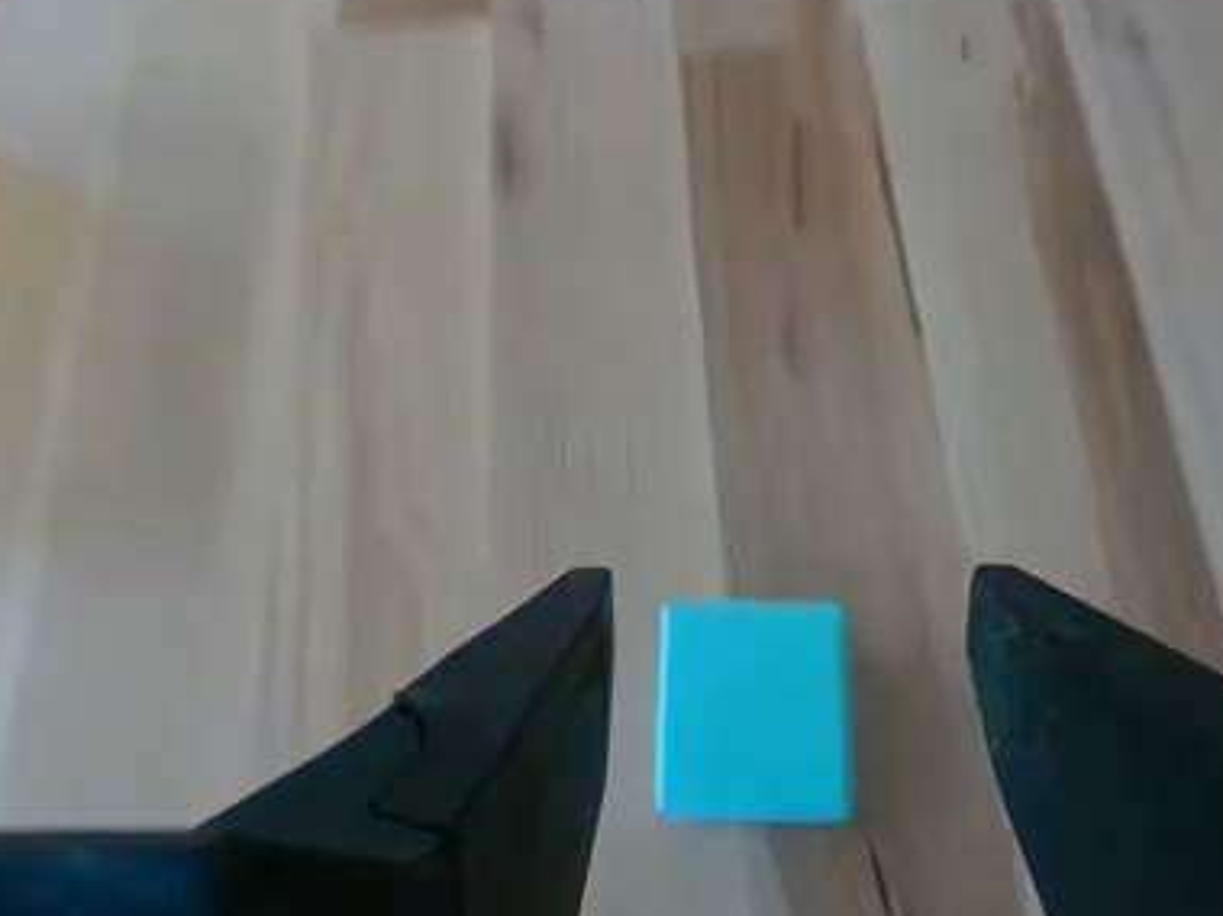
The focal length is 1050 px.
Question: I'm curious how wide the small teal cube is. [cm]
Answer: 2.9 cm.

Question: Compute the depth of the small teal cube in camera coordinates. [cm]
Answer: 15.8 cm.

